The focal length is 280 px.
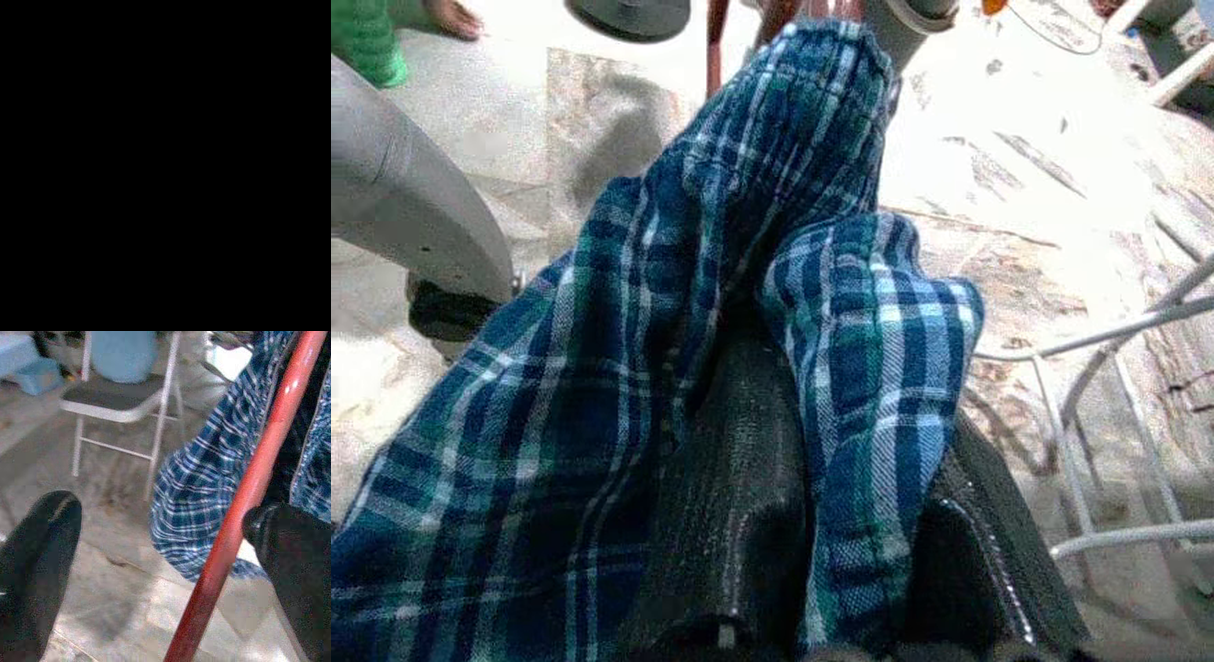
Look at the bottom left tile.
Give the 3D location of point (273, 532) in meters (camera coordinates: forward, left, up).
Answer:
(0.090, -0.034, -0.011)

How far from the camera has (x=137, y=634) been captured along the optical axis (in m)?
0.837

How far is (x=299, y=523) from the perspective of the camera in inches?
3.30

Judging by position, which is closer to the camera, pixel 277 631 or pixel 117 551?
pixel 277 631

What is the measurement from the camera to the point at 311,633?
0.070 meters

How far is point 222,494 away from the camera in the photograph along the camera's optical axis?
218 mm

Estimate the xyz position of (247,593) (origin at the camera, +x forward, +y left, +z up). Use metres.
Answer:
(0.923, -0.268, -0.319)

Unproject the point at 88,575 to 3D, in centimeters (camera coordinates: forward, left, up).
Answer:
(96.5, 27.2, -27.9)

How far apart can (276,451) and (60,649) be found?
912mm

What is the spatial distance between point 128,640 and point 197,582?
0.835m

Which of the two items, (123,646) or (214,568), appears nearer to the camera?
(214,568)

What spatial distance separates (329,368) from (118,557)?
0.954m

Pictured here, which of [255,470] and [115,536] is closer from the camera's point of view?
[255,470]

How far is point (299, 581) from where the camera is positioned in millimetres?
74

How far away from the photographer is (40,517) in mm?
75

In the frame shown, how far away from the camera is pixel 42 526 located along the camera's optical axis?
72 mm

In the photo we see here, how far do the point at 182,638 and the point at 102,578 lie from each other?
36.08 inches

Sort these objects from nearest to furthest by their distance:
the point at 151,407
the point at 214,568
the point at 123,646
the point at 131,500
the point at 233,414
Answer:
the point at 214,568 < the point at 233,414 < the point at 123,646 < the point at 151,407 < the point at 131,500

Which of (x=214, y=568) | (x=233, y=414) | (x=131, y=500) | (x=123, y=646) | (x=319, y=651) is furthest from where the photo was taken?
(x=131, y=500)

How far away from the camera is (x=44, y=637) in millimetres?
70

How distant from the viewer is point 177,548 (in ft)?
0.776

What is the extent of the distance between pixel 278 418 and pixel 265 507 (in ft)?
0.148
